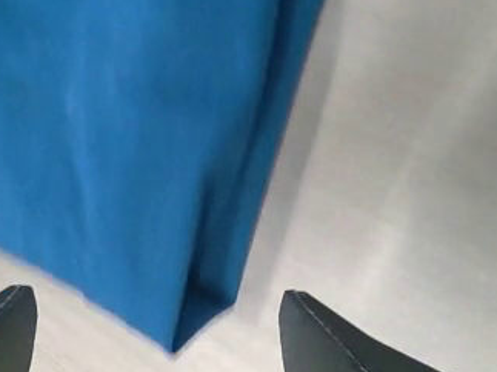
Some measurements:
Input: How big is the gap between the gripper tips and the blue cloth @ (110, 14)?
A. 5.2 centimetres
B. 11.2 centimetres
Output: B.
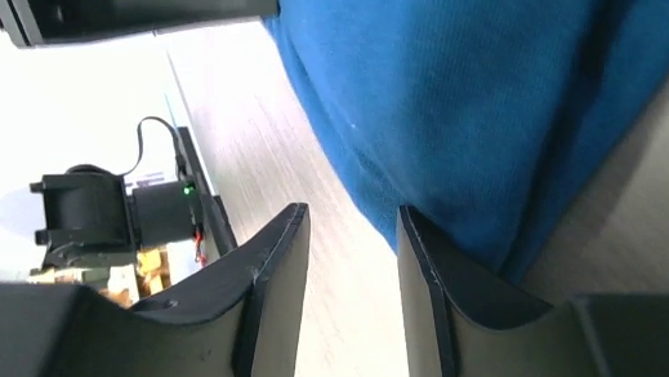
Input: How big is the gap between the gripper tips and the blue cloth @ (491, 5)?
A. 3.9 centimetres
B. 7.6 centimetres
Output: B.
